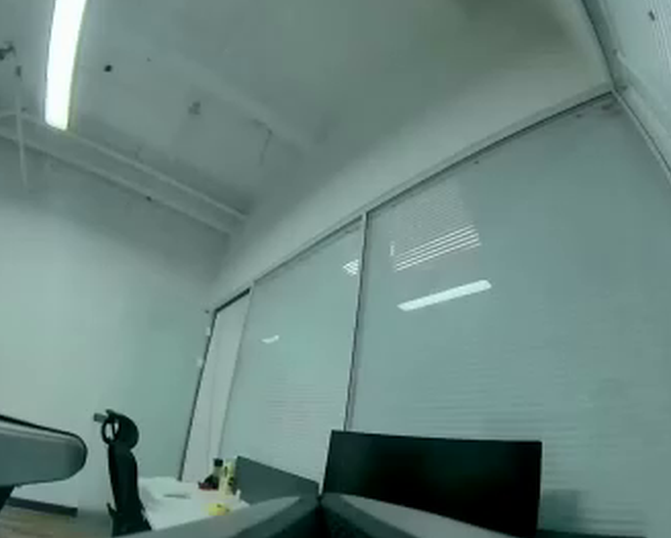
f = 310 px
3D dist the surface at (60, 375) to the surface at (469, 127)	347 centimeters
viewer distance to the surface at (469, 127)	140 centimeters
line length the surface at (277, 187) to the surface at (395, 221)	189 centimeters
